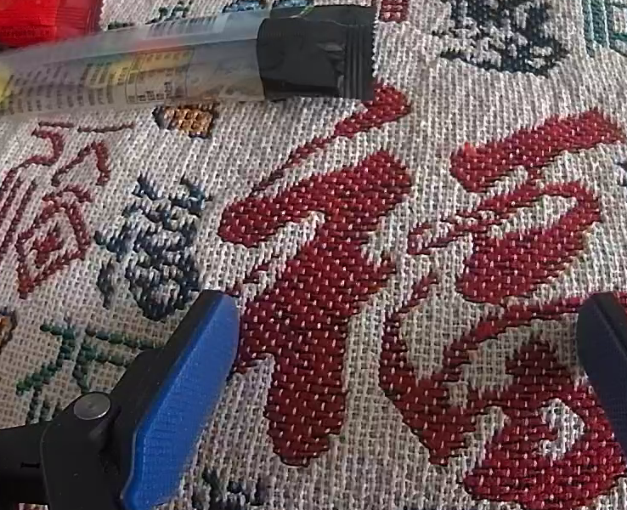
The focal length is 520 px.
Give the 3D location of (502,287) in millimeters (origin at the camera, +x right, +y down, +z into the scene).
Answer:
(45, 9, 120)

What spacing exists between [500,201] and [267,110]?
75 millimetres

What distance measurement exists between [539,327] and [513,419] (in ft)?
0.076

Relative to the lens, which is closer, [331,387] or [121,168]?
[331,387]

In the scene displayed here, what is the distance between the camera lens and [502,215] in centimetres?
12.9

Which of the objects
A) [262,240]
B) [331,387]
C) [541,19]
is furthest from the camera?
[541,19]

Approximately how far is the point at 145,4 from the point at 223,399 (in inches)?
6.57

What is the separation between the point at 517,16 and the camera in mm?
164

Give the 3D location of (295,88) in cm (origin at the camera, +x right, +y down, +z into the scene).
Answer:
(-0.6, -4.9, 15.0)

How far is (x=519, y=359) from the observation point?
11.1 centimetres

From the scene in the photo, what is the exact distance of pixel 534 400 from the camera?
106 millimetres

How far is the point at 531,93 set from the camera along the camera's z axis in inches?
5.76

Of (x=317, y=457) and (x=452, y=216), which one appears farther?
(x=452, y=216)

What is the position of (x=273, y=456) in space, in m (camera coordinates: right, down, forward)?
(-0.010, 0.044, 0.108)

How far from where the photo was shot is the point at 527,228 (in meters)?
0.126

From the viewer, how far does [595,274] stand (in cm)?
11.7

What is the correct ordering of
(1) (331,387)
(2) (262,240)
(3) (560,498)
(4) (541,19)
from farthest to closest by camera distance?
(4) (541,19) > (2) (262,240) > (1) (331,387) > (3) (560,498)

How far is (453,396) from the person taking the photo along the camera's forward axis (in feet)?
0.358

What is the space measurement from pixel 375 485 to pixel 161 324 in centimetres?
6.3

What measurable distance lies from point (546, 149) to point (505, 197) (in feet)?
0.072

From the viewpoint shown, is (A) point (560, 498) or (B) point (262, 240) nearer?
(A) point (560, 498)

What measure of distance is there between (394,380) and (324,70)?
0.296ft

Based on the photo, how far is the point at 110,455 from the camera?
0.071m
